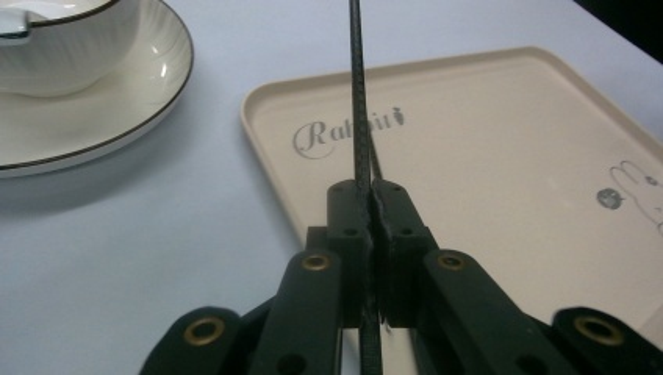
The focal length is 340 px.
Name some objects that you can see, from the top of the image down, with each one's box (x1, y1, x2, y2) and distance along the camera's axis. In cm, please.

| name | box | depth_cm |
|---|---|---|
| white saucer | [0, 0, 194, 178] | 18.9 |
| white teacup | [0, 0, 141, 97] | 14.9 |
| beige rectangular tray | [242, 48, 663, 347] | 28.2 |

